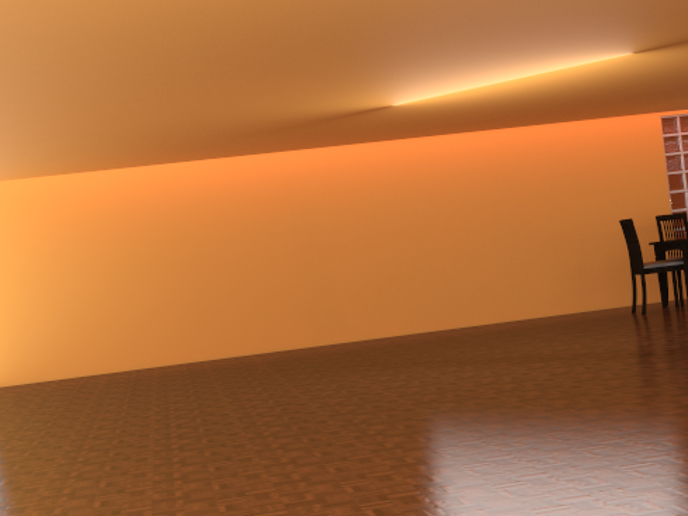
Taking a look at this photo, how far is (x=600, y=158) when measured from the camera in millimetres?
11497

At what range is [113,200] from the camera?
35.6ft

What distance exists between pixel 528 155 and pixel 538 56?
15.4 ft

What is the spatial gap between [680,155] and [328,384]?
5.44 m

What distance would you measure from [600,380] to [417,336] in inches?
183

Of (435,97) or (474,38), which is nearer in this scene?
(474,38)

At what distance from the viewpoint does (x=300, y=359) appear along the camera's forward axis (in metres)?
9.86

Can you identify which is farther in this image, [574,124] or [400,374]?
[574,124]

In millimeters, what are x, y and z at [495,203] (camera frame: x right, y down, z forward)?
(1382, -498, 11343)

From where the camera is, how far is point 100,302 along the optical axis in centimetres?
1082

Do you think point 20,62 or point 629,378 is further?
point 629,378

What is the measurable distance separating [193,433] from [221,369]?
380 centimetres

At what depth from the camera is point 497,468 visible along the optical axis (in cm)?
415

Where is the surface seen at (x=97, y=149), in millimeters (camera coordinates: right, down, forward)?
(-1728, -759, 8800)

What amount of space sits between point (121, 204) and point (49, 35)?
20.4 feet

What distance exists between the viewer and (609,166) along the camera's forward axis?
37.8 feet

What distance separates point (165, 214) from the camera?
10914mm

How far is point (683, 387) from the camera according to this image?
5594mm

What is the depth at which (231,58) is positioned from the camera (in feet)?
18.6

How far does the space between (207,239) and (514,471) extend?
7.17m

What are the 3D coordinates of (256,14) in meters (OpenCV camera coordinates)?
(-0.33, -0.92, 4.75)

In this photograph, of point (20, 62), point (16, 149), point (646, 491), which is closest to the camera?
point (646, 491)

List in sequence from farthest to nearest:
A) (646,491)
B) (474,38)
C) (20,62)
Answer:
(474,38) → (20,62) → (646,491)
